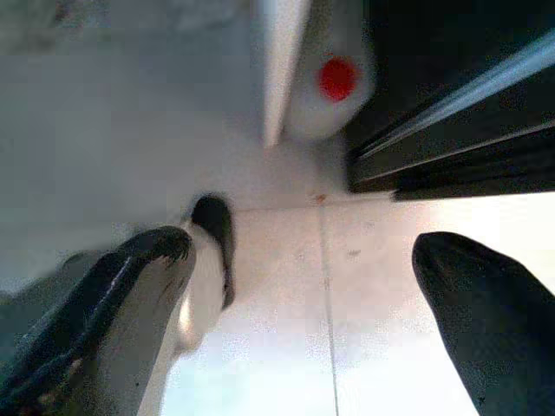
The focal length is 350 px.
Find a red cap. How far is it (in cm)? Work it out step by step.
Location: (334, 81)
Edges: (327, 98), (346, 60)
Apparent size = sqrt((346 - 327)^2 + (98 - 60)^2) = 42 px
Real size: about 4.4 cm
Distance from the camera = focal length * real size / apparent size = 350 * 4.4 / 42 = 36.7 cm
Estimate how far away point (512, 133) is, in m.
0.188
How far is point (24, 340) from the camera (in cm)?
5.8
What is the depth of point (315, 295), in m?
0.613
